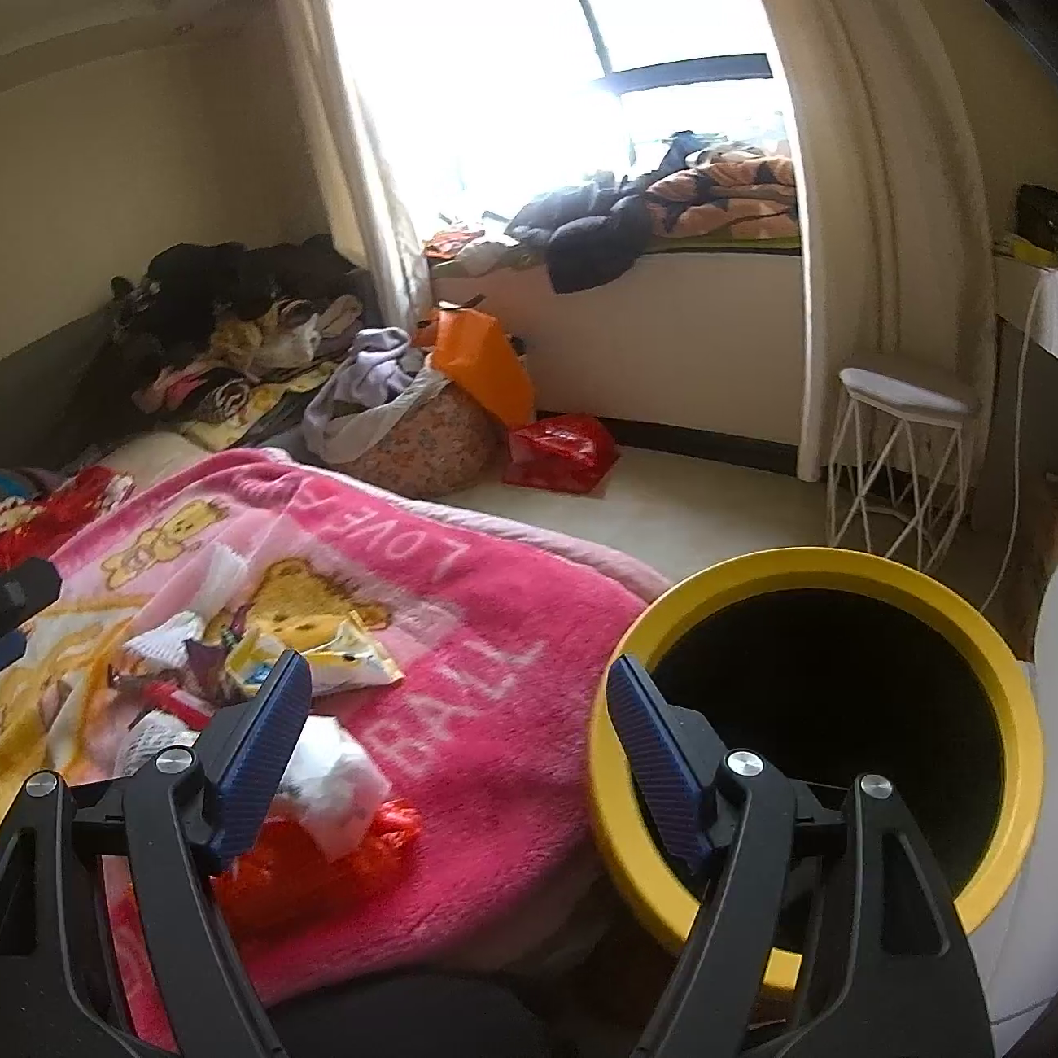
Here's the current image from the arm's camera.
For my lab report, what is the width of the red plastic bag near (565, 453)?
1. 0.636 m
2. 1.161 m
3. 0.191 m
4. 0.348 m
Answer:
4
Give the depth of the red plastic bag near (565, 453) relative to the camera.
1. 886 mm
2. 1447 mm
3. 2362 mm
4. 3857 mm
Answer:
2
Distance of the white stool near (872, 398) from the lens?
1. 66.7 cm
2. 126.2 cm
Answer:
1
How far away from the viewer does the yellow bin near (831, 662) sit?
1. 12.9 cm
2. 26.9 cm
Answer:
2
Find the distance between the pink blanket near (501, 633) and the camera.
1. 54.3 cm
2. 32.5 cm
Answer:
2
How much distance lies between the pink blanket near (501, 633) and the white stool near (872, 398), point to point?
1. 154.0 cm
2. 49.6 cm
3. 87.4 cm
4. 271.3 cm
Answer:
3
